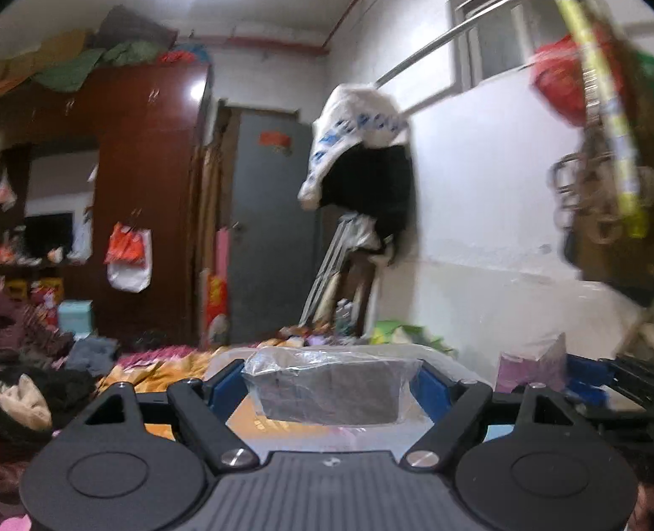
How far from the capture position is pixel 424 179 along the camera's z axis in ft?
4.172

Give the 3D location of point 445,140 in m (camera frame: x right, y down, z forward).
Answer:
(0.469, -0.510, 1.131)

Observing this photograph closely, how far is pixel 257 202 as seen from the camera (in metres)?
2.525

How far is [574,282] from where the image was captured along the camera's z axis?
0.608m

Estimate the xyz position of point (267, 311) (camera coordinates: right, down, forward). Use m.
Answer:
(-0.506, 0.390, 2.632)

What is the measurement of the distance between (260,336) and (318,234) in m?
1.024

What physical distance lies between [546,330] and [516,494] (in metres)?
0.853

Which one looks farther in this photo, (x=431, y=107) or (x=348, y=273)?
(x=348, y=273)

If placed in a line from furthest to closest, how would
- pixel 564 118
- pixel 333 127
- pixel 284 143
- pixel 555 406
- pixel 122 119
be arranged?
pixel 284 143, pixel 122 119, pixel 333 127, pixel 564 118, pixel 555 406

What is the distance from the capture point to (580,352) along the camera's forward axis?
56.2 cm

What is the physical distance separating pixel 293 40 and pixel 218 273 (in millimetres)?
2347

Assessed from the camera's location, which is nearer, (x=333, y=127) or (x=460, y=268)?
(x=460, y=268)

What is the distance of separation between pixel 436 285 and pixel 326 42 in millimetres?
2453

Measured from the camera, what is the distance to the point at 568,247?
1.559 ft

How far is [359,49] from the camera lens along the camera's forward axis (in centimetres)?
191.9

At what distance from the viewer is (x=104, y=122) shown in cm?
175.0

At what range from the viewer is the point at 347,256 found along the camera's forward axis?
6.068ft

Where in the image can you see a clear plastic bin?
(371, 356)
